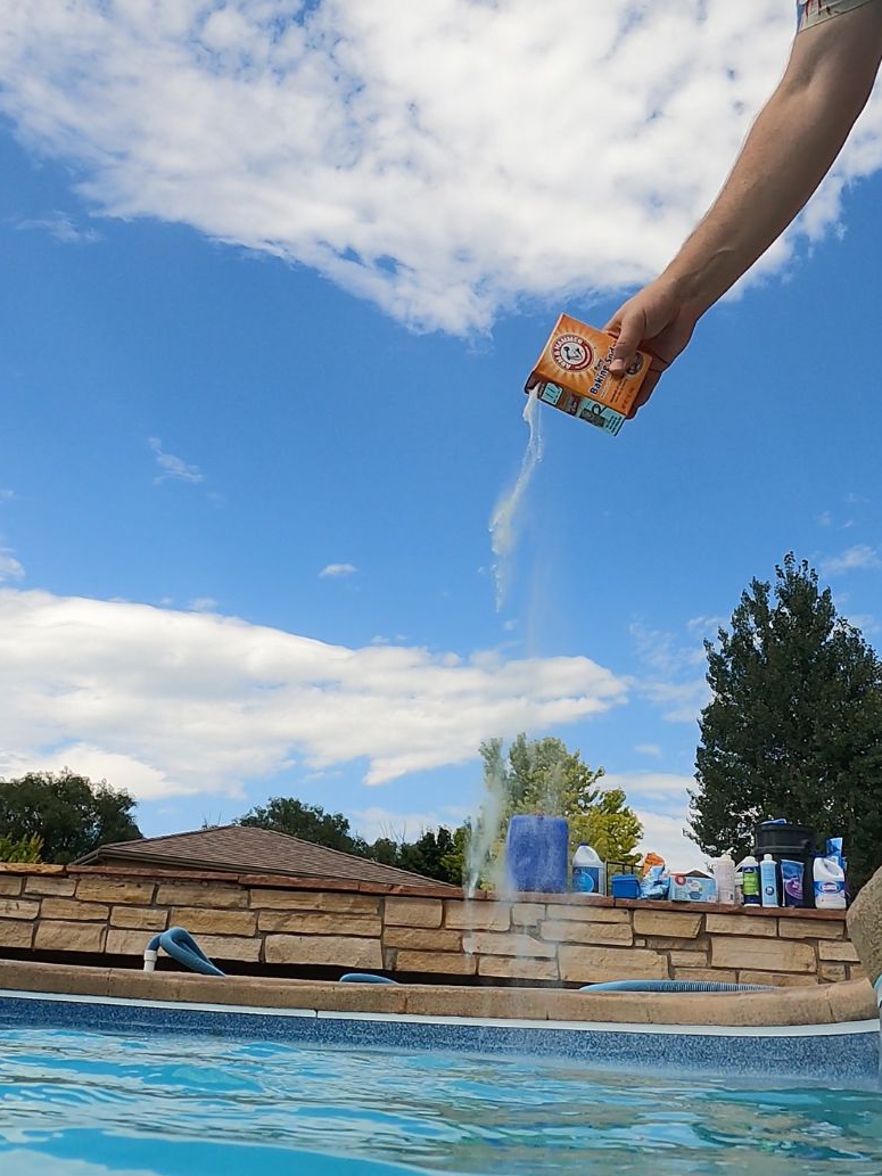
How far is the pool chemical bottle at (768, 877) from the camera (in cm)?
609.8
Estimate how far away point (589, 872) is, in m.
5.926
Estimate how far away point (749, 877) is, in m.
6.227
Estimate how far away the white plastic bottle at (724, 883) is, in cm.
642.2
